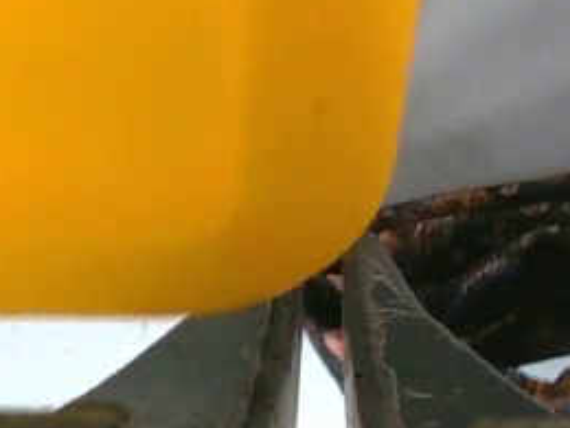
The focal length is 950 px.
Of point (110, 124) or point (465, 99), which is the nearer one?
point (110, 124)

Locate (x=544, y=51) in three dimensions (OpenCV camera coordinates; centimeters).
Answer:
(3.9, -2.4, 13.9)

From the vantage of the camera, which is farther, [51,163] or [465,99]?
[465,99]

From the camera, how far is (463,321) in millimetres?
147

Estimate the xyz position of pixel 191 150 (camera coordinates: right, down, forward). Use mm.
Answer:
(-8, -6, 82)

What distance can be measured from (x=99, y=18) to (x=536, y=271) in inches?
3.28

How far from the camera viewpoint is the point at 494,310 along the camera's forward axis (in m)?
0.146

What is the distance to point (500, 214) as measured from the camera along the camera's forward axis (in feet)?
0.528

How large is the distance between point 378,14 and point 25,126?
0.037 m

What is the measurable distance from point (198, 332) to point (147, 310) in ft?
0.064

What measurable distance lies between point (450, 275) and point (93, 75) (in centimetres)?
9.1

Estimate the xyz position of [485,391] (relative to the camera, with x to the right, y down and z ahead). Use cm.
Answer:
(1.8, 1.5, 8.3)

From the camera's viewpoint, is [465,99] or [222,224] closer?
[222,224]

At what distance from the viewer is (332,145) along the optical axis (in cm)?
7.0

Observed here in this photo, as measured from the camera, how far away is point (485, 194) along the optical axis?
16.2cm

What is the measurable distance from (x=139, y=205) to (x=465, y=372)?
1.35 inches

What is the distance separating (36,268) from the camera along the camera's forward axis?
78 millimetres

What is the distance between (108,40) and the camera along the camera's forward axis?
9.0cm

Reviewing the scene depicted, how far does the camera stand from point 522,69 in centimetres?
14.1

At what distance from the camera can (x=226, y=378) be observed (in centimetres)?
8.7
